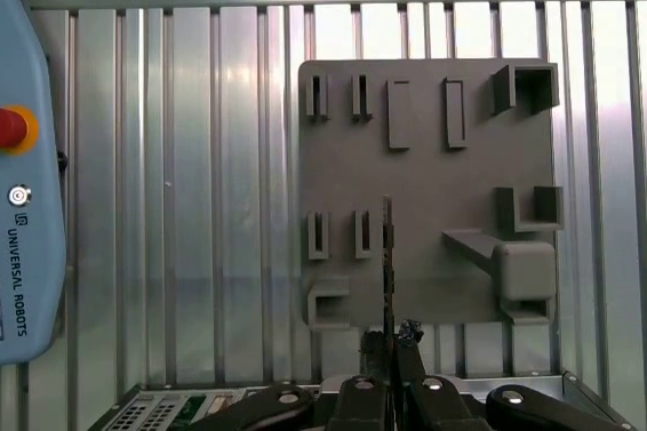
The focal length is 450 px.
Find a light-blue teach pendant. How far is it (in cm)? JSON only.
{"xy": [17, 178], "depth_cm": 33.4}
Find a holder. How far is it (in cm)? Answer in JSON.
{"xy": [452, 192], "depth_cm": 37.1}
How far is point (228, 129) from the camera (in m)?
0.374
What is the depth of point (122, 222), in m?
0.369
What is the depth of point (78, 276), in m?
0.366
